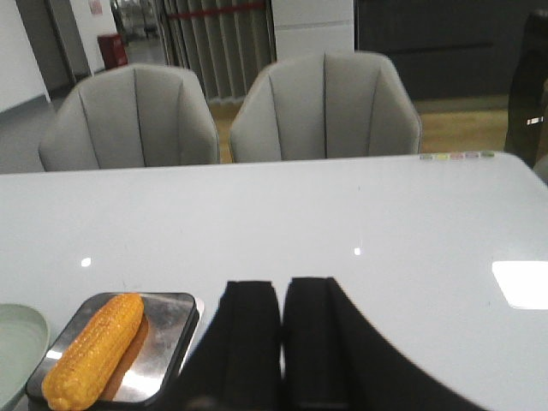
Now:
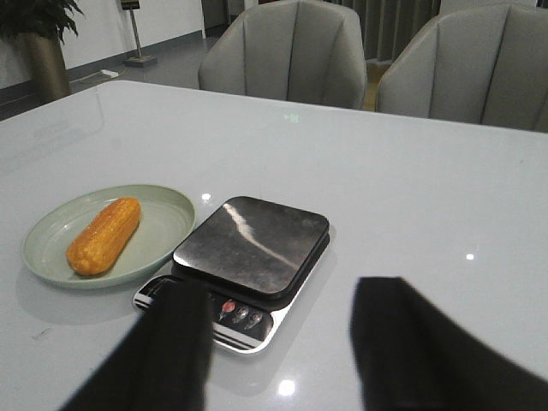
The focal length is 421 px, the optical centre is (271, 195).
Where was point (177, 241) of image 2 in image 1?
[31, 368]
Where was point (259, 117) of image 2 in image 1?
[113, 192]
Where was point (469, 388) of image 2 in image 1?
on the gripper
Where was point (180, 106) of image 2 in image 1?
[21, 196]
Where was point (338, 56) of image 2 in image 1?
[185, 113]
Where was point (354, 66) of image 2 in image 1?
[201, 122]
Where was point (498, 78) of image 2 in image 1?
[329, 113]
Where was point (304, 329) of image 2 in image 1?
out of view
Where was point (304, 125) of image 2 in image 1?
[162, 192]
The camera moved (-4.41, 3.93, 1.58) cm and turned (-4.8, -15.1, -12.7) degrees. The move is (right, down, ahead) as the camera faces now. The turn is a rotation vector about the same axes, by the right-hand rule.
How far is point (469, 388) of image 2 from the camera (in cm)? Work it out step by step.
In image 1: it moves with the camera, so can't triangulate
Estimated depth ≈ 8.0 cm
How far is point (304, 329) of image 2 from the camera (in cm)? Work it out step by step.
In image 1: out of view, so can't triangulate
Estimated depth ≈ 40.5 cm
